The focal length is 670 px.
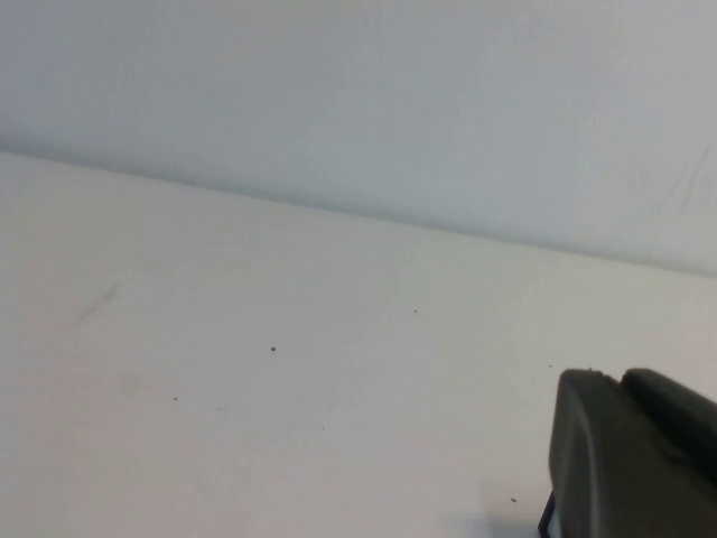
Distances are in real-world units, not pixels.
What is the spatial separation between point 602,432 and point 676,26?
0.665 meters

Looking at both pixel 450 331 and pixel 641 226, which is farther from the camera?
pixel 641 226

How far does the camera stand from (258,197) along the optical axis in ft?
2.615

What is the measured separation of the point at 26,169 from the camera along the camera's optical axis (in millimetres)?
784

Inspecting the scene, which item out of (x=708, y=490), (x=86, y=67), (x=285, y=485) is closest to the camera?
(x=708, y=490)

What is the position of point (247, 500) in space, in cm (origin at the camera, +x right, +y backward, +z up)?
(-6.0, -38.1, -12.5)

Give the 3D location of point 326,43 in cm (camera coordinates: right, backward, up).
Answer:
(-2.7, -66.3, 22.9)

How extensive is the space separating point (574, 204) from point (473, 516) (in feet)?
1.530

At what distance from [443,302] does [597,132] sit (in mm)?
253

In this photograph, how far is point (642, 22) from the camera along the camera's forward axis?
640 millimetres

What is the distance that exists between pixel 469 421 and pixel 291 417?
0.126 metres

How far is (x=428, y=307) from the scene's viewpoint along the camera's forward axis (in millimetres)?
626

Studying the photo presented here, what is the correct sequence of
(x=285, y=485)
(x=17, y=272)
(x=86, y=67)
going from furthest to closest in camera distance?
(x=86, y=67) > (x=17, y=272) > (x=285, y=485)

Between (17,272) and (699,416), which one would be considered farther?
(17,272)

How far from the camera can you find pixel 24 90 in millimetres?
710

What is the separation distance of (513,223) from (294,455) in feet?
1.515

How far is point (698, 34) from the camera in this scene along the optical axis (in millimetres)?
643

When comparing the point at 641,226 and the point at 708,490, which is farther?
the point at 641,226

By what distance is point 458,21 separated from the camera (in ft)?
2.118

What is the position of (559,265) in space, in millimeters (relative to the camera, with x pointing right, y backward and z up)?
(233, -770, 15)

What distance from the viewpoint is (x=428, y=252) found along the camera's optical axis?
745mm

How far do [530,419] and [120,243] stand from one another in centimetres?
40.9

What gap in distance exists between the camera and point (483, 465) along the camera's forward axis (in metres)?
0.437
